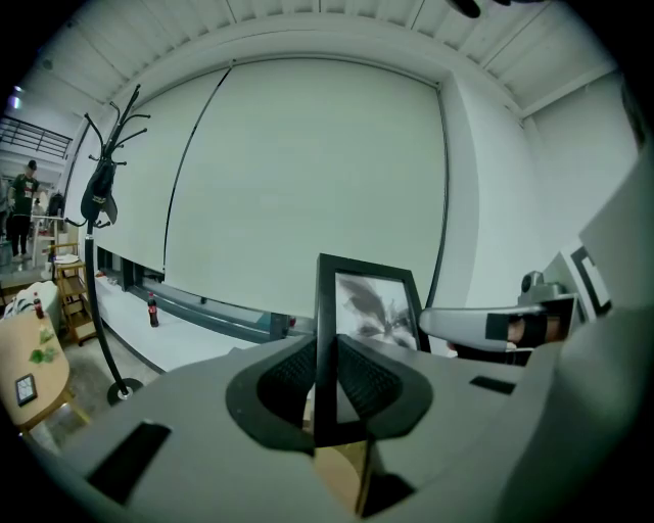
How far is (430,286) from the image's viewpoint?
85.2 cm

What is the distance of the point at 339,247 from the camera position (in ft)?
2.571

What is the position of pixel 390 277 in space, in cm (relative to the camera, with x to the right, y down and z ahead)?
(6.3, 1.6, 14.6)

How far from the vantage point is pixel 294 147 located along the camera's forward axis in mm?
719

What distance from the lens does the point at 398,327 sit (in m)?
0.130

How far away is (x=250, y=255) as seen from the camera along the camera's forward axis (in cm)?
76.2

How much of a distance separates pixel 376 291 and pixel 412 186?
90.4 cm

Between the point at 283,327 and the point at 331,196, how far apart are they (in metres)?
0.791

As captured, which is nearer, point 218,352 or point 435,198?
point 218,352

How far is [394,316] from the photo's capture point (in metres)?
0.133

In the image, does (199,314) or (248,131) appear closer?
(248,131)

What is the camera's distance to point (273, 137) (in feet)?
2.317

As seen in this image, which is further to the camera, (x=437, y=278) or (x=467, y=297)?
(x=437, y=278)

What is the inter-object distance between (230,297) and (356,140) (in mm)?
1137

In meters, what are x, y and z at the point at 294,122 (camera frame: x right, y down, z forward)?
(-0.188, -0.810, 0.702)

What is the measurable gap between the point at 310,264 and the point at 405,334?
2.215 feet

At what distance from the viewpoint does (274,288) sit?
78.4cm
